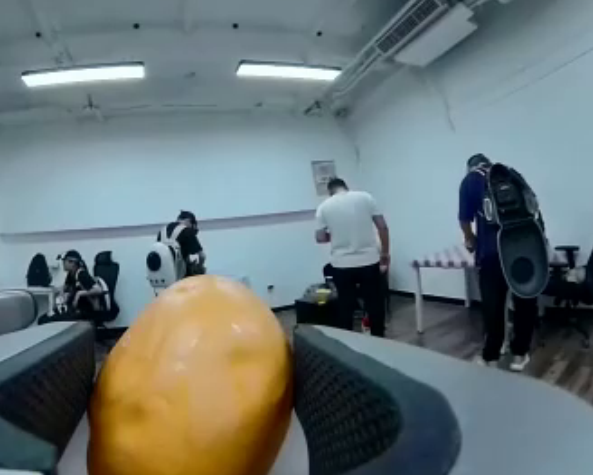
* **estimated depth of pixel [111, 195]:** 332 centimetres
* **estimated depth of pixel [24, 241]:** 272 centimetres
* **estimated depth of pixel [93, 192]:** 319 centimetres
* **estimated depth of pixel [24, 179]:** 266 centimetres
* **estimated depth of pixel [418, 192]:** 425 centimetres
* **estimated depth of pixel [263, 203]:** 439 centimetres
